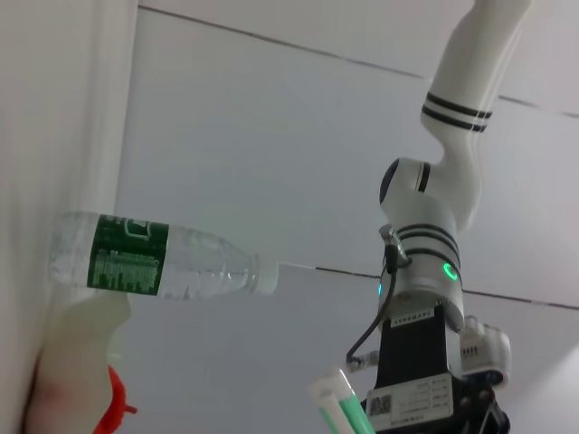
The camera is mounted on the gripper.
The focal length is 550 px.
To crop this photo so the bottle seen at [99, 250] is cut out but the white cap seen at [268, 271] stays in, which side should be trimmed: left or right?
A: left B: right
A: left
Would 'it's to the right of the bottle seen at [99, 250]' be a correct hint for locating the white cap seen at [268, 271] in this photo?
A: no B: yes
B: yes
